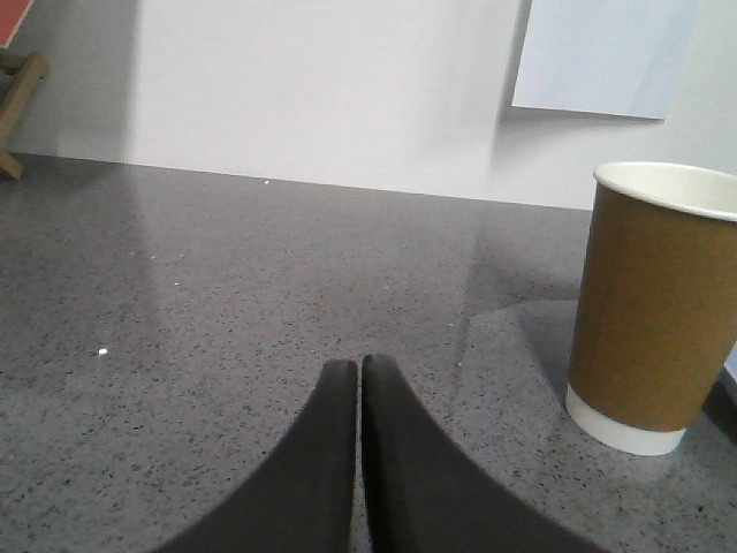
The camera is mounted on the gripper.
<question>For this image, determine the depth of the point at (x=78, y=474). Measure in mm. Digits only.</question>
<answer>234</answer>
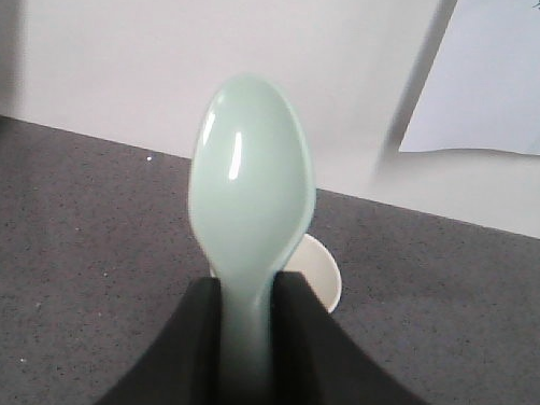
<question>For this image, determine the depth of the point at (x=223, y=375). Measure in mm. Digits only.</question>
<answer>105</answer>
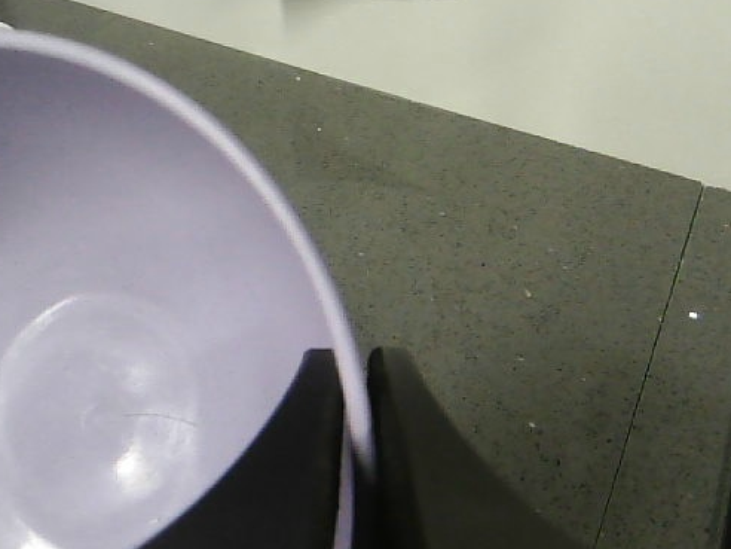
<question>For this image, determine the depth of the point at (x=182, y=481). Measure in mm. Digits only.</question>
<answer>163</answer>
